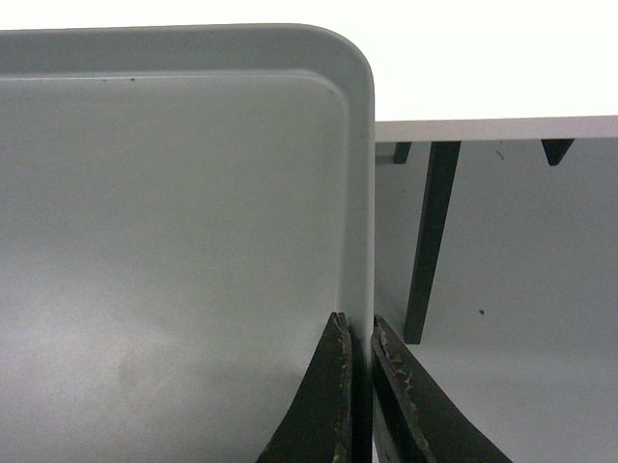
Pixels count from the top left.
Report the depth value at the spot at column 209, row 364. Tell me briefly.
Around 0.105 meters.
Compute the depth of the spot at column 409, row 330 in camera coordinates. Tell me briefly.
0.863 meters or so.
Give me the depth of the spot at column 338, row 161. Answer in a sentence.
The depth is 0.137 meters.
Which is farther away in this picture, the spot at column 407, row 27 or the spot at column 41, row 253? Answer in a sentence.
The spot at column 407, row 27 is the more distant one.
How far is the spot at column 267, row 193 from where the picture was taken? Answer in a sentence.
The spot at column 267, row 193 sits about 0.132 meters away.
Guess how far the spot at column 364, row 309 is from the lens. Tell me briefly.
Depth: 0.093 meters.
